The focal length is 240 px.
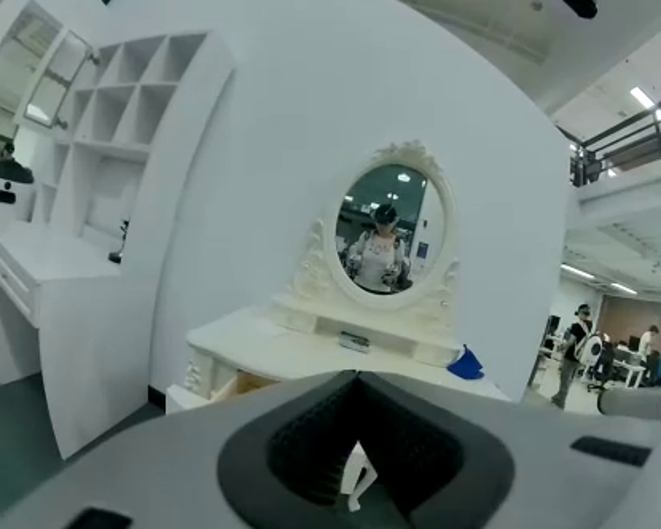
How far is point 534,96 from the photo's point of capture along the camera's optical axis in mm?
3134

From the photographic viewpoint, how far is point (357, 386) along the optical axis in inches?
3.99

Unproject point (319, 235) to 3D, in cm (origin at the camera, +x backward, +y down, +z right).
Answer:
(-95.6, -11.7, -4.6)

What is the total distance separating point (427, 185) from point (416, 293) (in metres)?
0.467

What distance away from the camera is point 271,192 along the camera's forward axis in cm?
101.4

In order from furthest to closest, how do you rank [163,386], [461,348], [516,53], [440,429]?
1. [516,53]
2. [163,386]
3. [461,348]
4. [440,429]

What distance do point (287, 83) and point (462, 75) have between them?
894mm

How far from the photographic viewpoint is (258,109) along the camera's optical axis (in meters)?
1.019

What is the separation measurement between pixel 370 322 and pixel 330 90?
3.457ft

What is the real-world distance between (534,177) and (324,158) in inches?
40.96

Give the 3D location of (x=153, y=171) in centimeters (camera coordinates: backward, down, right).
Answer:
(-85.2, -37.4, -73.7)

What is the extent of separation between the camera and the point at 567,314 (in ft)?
12.169

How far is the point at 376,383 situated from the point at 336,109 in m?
1.162

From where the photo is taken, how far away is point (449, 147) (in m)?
0.930

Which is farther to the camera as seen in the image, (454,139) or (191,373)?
(454,139)

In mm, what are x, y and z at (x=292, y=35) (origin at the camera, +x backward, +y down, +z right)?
(-999, -1229, -239)

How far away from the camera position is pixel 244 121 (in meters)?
1.027

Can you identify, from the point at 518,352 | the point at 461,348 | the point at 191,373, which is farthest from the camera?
the point at 518,352

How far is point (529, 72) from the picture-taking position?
3029mm

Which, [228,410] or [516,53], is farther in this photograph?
[516,53]

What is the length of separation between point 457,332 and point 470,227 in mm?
462

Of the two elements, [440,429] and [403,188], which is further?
[403,188]

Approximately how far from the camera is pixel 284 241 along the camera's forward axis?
1.010 m
